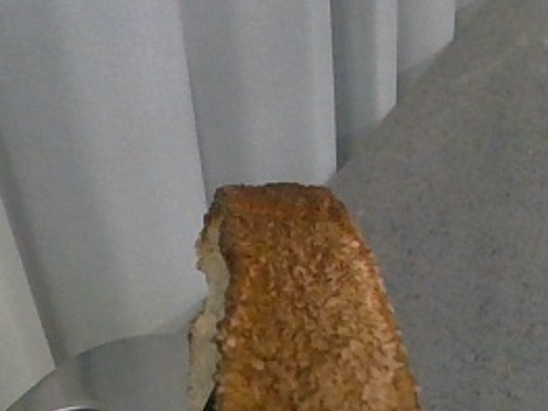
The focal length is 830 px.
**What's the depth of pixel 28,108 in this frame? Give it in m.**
0.418 m.

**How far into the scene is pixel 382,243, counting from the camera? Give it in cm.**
56.7 cm.

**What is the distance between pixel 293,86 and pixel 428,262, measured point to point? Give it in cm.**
14.5 cm.

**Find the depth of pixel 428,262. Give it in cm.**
54.8 cm.

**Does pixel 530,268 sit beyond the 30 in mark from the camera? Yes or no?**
No.

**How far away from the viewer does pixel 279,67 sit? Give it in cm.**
54.4 cm.

